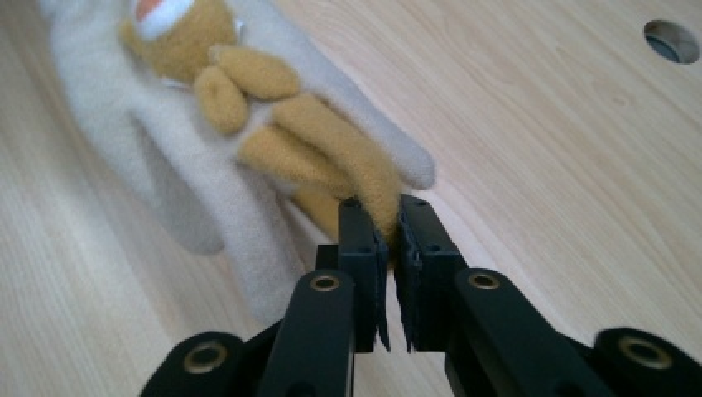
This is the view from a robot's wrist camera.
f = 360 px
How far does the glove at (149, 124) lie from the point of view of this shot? ~12.6 centimetres
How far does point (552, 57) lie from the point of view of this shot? ~28.0 centimetres
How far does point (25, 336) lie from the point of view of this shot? ~16.5 centimetres
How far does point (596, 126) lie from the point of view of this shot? ~25.8 centimetres
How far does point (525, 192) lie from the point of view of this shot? ~22.9 centimetres
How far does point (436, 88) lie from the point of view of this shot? ~25.3 centimetres
